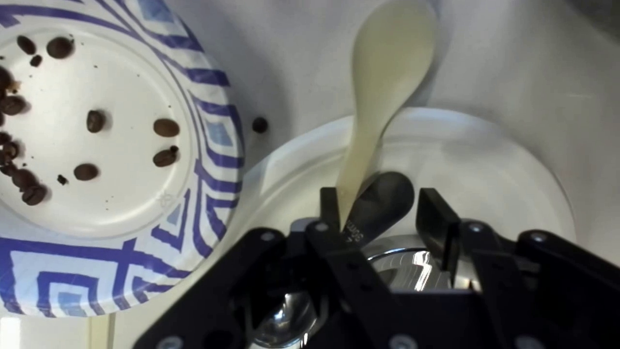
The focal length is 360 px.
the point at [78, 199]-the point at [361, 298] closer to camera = the point at [361, 298]
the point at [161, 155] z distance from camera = 16.8 cm
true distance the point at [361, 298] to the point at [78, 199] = 15.4 cm
